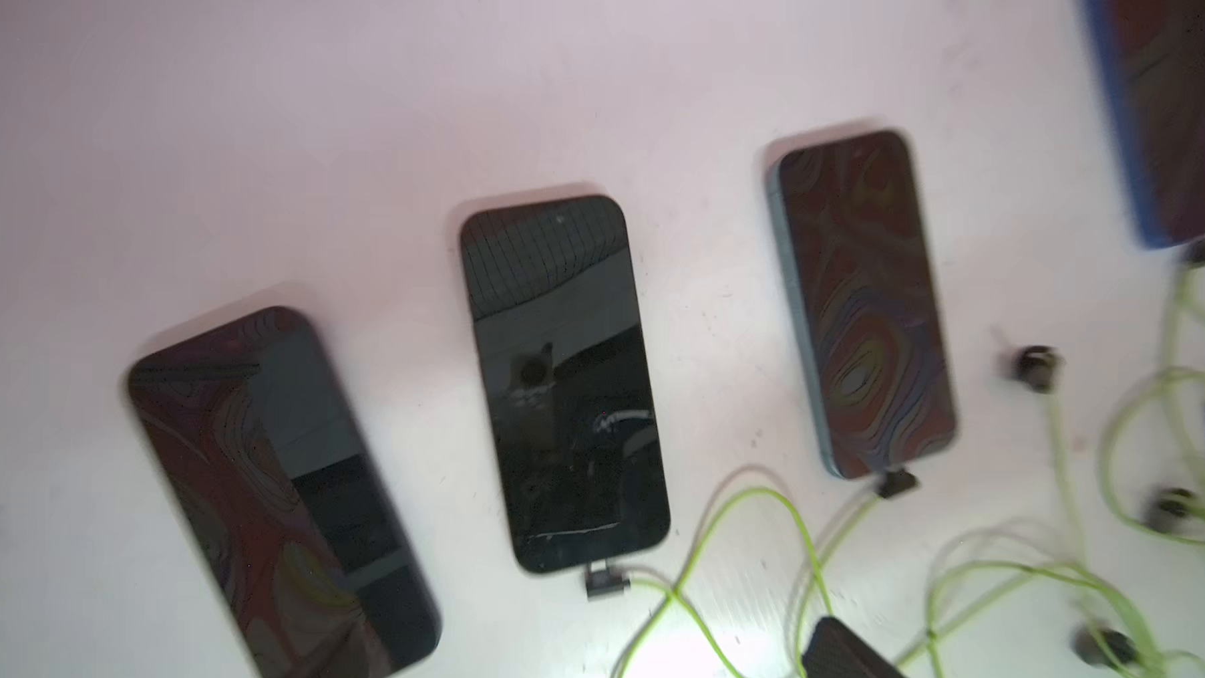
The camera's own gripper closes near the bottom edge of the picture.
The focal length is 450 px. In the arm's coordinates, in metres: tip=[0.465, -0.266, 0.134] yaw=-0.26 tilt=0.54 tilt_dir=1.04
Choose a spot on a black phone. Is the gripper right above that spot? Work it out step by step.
Black phone: pixel (247, 422)
Where the gripper would land: (549, 533)
Error right in the image ~ -0.117 m
Error up in the image ~ 0.044 m
Image right, in the arm's axes = (cos(yaw), sin(yaw)) = (cos(-0.26), sin(-0.26)) = (0.966, -0.257)
Image up, in the arm's axes = (-sin(yaw), cos(yaw)) = (0.257, 0.966)
Move = error right * image right + error up * image up = -0.117 * (0.966, -0.257) + 0.044 * (0.257, 0.966) = (-0.102, 0.073) m
Target = tip + move = (0.465, -0.266) + (-0.102, 0.073) = (0.363, -0.193) m
Length of the move = sqrt((-0.102)**2 + 0.073**2) = 0.125 m
Lined up (within 0.02 m)? 0.125 >= 0.02, so no
